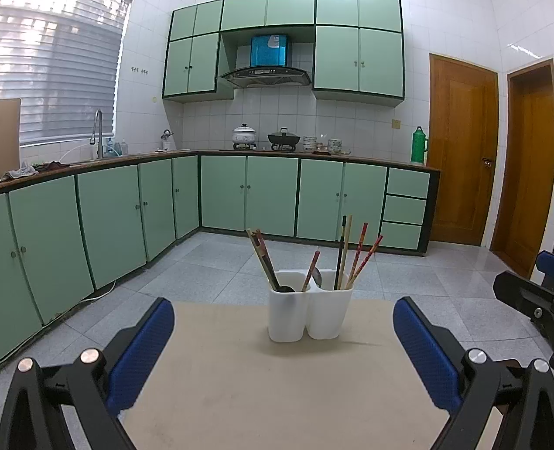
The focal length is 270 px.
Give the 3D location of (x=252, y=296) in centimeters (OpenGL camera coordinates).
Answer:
(-14.1, -41.4, -150.9)

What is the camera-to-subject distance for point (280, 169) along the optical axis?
2200mm

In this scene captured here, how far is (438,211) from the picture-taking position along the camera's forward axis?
246.3 cm

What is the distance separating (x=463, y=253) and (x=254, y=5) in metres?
3.16

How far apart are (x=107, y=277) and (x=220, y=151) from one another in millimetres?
1442

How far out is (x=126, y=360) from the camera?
0.248 ft

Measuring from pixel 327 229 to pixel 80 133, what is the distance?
2153 mm

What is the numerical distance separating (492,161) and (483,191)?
0.34m

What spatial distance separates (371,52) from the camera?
1.81 meters

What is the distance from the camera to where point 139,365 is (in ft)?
0.27

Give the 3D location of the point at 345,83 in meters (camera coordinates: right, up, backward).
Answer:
(0.558, 1.179, -1.952)

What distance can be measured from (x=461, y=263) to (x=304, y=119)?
80.54 inches

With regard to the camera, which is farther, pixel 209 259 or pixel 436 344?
pixel 209 259

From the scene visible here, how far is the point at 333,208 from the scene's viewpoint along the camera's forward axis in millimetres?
2184

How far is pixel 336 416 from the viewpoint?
306mm

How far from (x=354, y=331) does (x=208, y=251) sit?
5.714 feet

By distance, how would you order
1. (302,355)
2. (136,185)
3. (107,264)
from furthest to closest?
(136,185) → (107,264) → (302,355)

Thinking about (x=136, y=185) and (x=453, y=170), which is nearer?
(x=136, y=185)

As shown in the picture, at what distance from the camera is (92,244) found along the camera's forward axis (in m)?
1.25

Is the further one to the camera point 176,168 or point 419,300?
point 176,168

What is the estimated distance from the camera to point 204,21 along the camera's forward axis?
204.4 centimetres

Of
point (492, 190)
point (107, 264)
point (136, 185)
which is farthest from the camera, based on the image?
point (492, 190)

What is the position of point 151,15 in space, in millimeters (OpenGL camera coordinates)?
(-1258, 2066, -1811)
